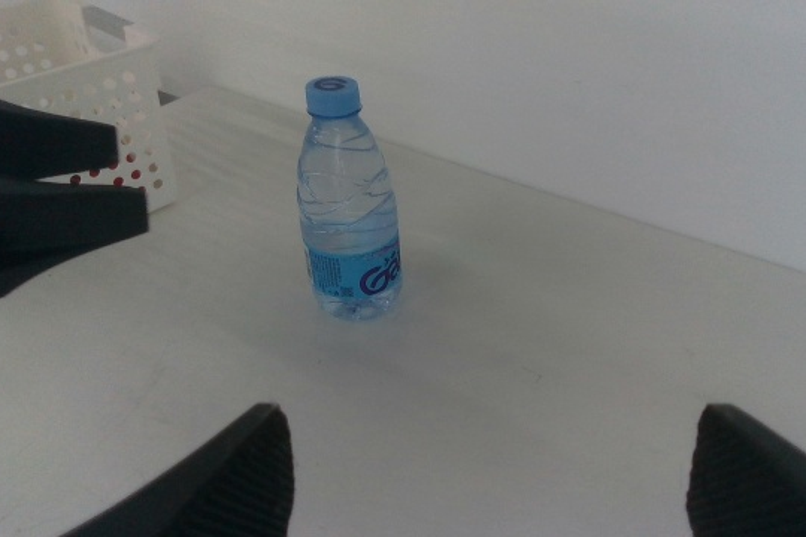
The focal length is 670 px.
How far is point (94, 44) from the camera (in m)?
0.608
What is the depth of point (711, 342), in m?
0.470
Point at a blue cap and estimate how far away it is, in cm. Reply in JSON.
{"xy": [332, 91], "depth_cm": 38.8}
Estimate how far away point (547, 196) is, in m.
0.629
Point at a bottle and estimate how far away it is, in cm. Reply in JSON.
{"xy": [345, 191], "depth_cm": 41.4}
